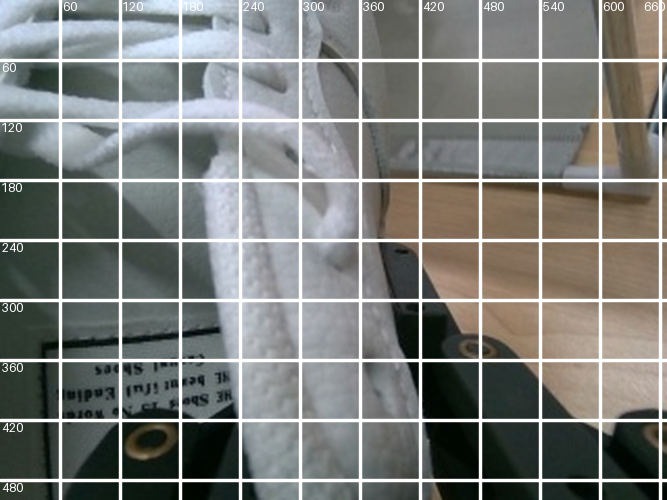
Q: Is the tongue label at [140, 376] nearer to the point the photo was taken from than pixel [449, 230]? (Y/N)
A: Y.
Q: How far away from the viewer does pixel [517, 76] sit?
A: 275 mm.
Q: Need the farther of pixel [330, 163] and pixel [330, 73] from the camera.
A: Pixel [330, 73].
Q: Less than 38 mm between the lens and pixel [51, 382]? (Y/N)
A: N.
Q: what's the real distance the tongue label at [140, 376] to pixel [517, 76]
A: 270 mm.
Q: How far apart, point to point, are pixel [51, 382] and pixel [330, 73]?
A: 87 mm.
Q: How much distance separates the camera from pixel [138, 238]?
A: 95 mm.
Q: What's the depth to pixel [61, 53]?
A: 81 mm.
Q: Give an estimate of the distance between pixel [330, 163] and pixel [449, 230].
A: 187 mm.
